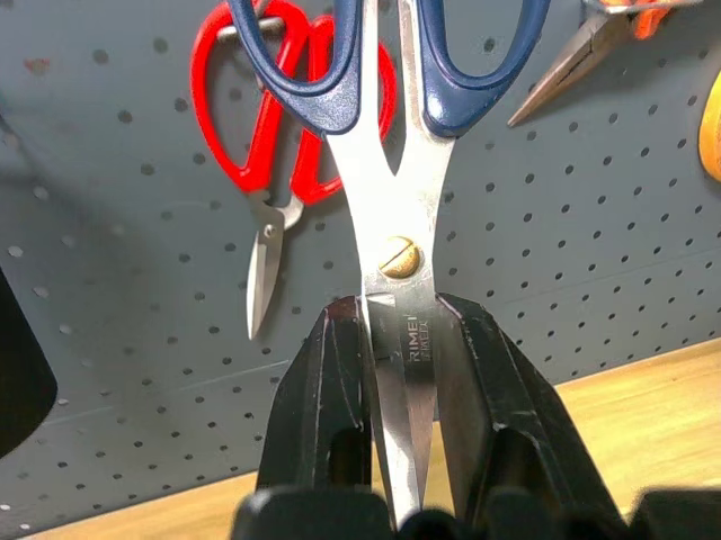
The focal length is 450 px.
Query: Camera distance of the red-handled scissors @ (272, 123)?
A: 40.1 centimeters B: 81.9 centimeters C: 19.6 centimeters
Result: C
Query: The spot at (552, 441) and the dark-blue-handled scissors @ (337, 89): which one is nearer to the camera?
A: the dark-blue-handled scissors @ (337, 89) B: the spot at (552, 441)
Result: B
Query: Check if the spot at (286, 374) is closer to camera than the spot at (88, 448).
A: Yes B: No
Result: A
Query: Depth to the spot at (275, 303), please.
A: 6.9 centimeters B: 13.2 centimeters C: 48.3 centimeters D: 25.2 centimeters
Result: D
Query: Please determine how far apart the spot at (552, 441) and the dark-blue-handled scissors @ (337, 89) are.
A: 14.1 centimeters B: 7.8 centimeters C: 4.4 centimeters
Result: B
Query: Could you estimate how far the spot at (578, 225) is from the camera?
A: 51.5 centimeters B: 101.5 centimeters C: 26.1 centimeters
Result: C
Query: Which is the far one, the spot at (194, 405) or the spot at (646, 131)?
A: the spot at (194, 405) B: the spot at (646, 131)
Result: A
